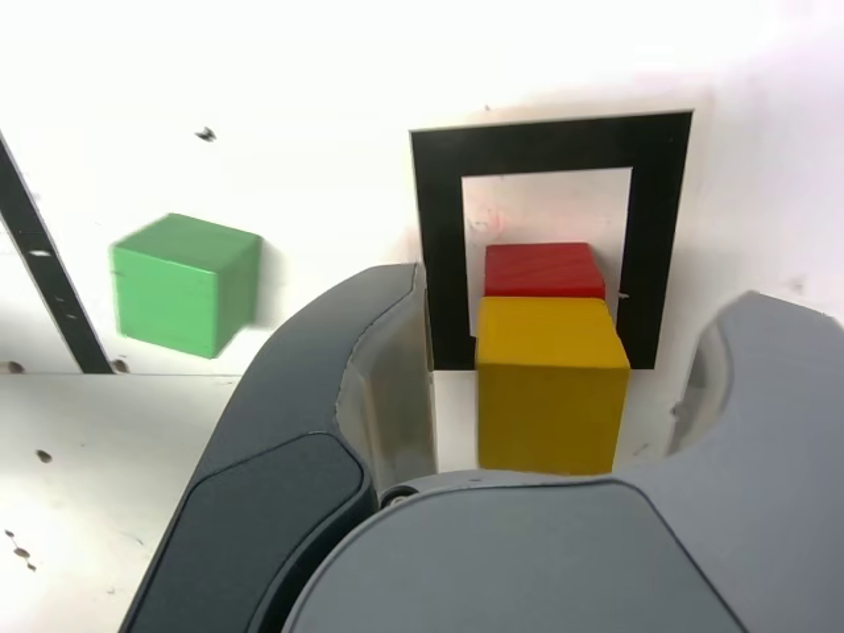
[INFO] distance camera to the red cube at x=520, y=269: 0.183 meters
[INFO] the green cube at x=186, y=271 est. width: 0.056 meters
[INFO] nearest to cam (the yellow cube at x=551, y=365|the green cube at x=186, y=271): the yellow cube
